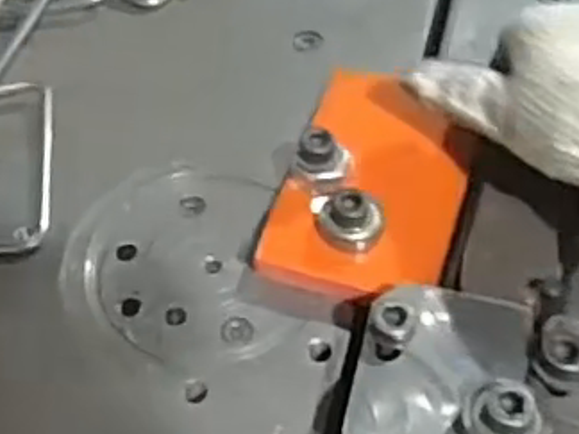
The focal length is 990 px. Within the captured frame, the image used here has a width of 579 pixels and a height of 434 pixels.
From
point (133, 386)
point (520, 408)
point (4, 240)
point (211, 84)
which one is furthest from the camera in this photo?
point (211, 84)

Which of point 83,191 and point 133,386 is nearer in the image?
point 133,386

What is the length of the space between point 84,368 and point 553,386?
181mm

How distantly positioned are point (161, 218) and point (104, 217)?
0.027 metres

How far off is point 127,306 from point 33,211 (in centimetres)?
7.1

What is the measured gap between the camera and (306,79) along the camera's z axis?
511 millimetres

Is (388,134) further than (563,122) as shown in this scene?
Yes

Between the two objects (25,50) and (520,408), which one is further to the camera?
(25,50)

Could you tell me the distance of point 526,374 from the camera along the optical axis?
1.216 feet

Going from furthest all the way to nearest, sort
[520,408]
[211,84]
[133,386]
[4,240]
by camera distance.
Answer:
[211,84], [4,240], [133,386], [520,408]

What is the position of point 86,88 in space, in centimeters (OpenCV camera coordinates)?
(-10.4, -6.6, 50.0)

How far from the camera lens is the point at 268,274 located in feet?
1.408

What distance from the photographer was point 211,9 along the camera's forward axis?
54.5cm

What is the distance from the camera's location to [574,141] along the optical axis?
14.57 inches

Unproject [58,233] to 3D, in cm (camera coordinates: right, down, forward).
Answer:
(-10.6, 0.8, 44.8)

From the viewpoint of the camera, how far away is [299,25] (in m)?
0.536

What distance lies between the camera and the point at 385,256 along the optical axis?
430 mm

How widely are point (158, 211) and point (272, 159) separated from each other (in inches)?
2.41

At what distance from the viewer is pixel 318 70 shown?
1.684ft

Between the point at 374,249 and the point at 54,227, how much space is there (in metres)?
0.145

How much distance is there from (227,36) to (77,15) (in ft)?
0.287

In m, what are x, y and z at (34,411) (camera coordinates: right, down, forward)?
(-0.102, 0.078, 0.396)

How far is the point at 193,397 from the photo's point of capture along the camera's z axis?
0.399 m
